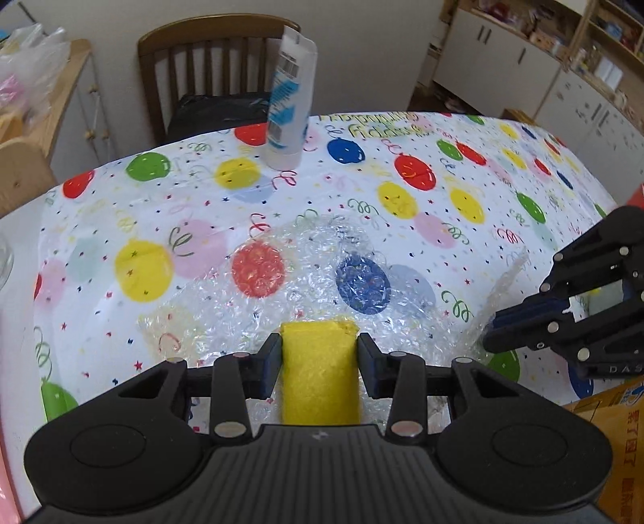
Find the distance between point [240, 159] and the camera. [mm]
254
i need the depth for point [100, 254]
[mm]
178
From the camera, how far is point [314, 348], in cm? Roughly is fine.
15
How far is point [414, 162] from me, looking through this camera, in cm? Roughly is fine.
30
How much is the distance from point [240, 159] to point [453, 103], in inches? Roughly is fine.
106
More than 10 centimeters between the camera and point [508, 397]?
no
